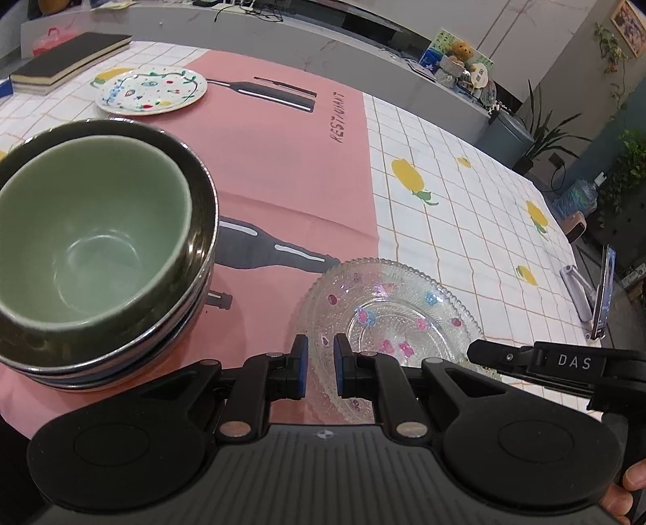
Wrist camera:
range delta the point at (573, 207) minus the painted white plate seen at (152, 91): 5 ft
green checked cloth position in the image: no green checked cloth in view
